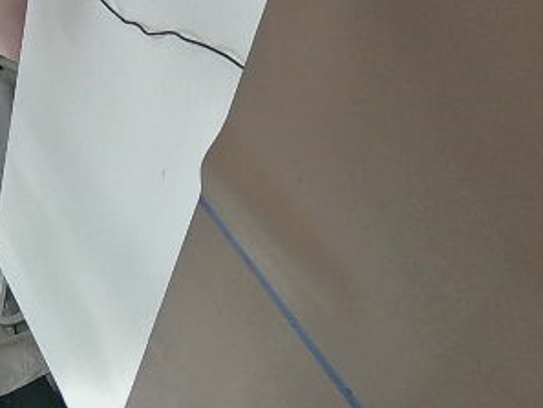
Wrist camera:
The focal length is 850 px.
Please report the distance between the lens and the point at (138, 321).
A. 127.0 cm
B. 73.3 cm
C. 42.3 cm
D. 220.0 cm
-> A
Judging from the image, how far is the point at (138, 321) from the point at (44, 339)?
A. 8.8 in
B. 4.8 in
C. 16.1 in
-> C
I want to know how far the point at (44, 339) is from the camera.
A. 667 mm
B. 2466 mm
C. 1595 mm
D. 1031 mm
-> C
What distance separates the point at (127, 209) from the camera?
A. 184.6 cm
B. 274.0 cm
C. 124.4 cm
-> C
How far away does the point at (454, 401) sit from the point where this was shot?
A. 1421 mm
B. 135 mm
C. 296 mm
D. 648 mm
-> D
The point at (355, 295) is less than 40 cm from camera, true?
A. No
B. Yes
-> A
